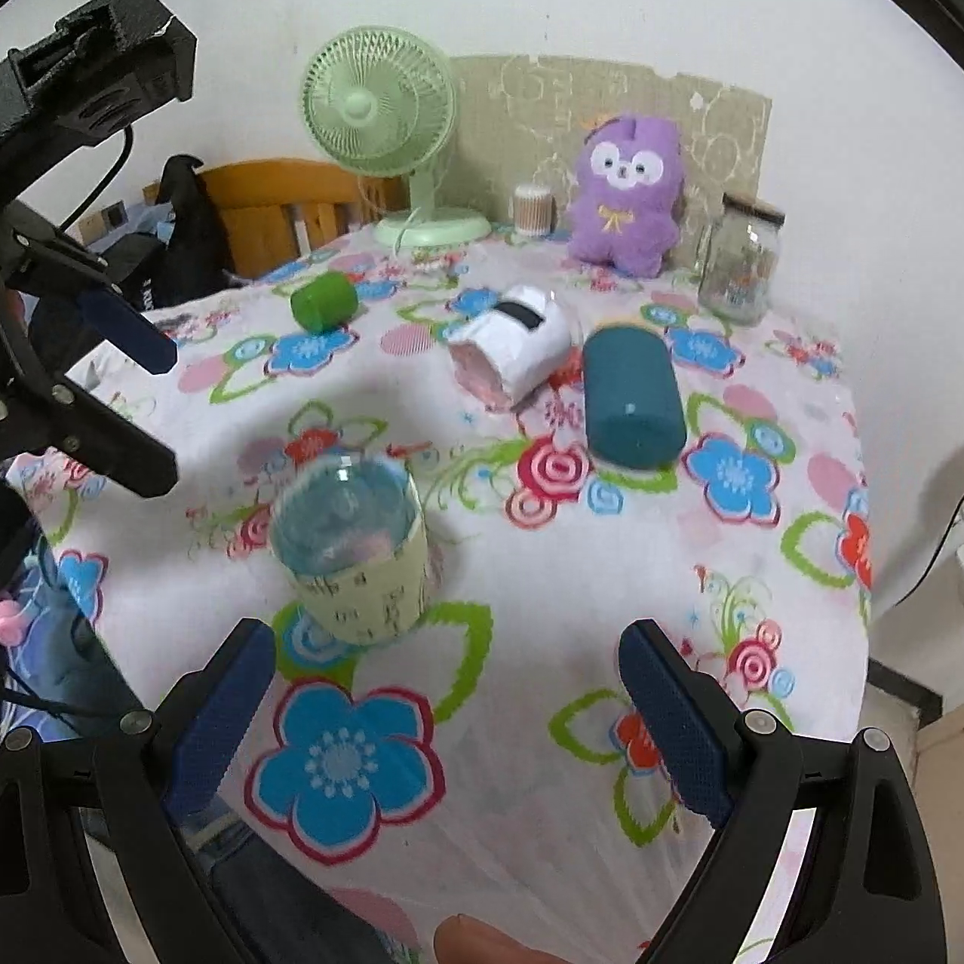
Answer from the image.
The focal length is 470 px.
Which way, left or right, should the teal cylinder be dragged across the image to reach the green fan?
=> left
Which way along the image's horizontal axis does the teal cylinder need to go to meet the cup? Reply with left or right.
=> left
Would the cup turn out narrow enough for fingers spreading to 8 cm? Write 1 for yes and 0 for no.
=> 1
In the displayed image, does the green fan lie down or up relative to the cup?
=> up
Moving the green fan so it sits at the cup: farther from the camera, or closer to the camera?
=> closer
